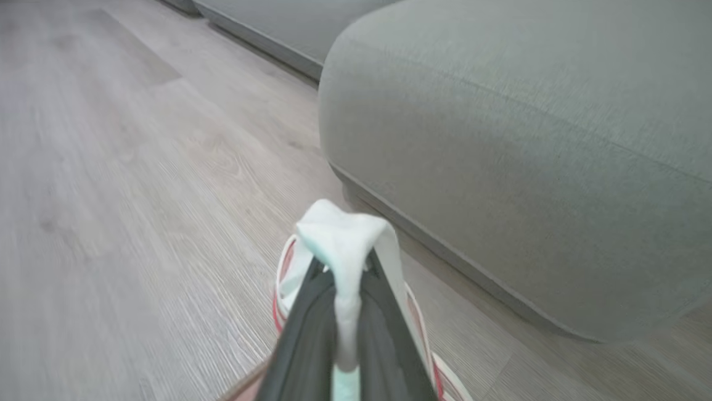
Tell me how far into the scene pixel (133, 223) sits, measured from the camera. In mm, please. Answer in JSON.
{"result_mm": 624}
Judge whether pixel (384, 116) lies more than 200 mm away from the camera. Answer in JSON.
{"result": true}
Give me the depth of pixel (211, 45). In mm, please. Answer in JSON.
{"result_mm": 1240}
